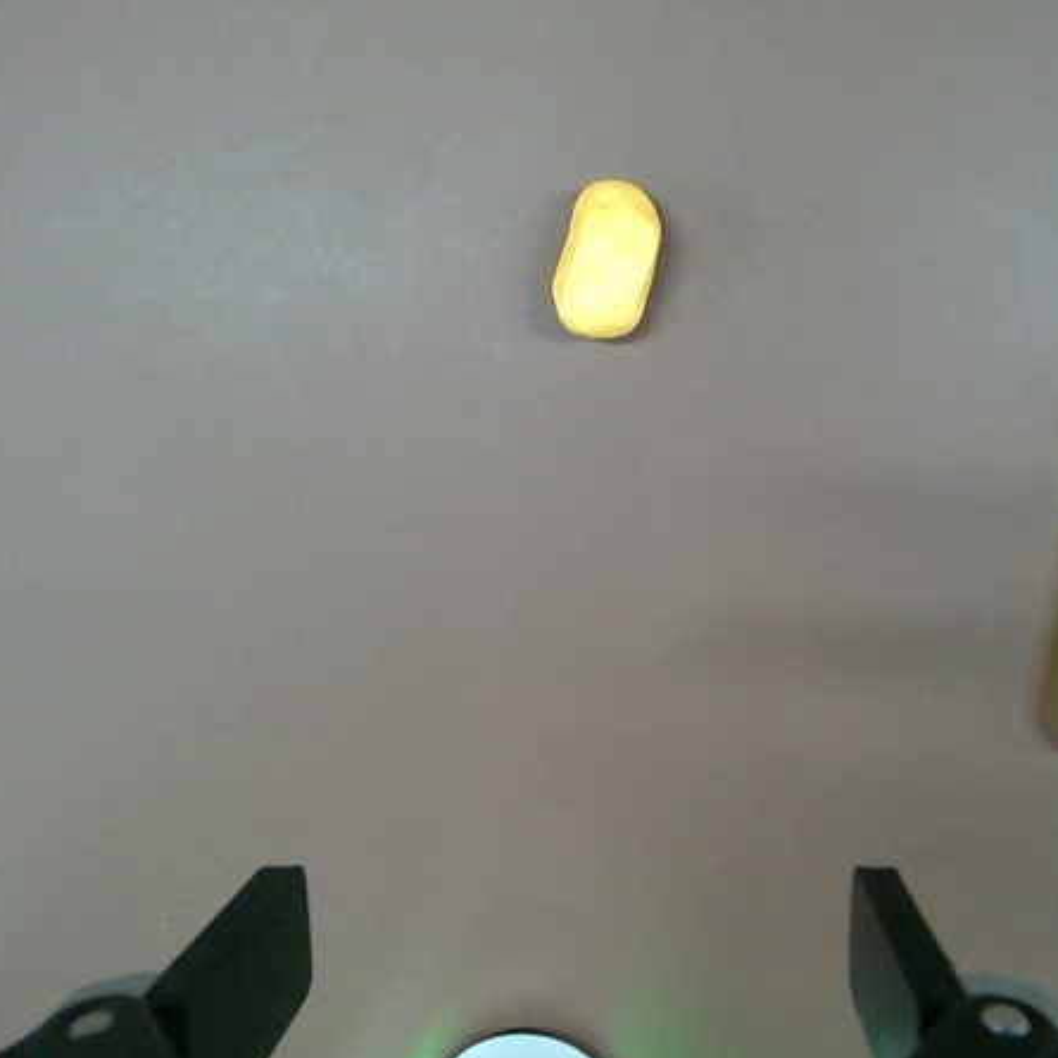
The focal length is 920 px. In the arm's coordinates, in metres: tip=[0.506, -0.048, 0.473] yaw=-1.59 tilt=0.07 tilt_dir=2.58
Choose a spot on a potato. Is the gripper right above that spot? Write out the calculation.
Potato: at (605, 260)
Where the gripper would land: (649, 570)
Gap right in the picture ≈ -0.021 m
Gap up in the picture ≈ 0.193 m
Picture right, in the arm's axes = (cos(yaw), sin(yaw)) = (cos(-1.59), sin(-1.59)) = (-0.019, -1.000)
Picture up, in the arm's axes = (-sin(yaw), cos(yaw)) = (1.000, -0.019)
Move = gap right * picture right + gap up * picture up = -0.021 * (-0.019, -1.000) + 0.193 * (1.000, -0.019) = (0.193, 0.017) m
New position = tip + move = (0.506, -0.048) + (0.193, 0.017) = (0.699, -0.031) m
Distance to move = sqrt(0.193^2 + 0.017^2) = 0.194 m
Lined up (within 0.02 m)? 0.194 >= 0.02, so no
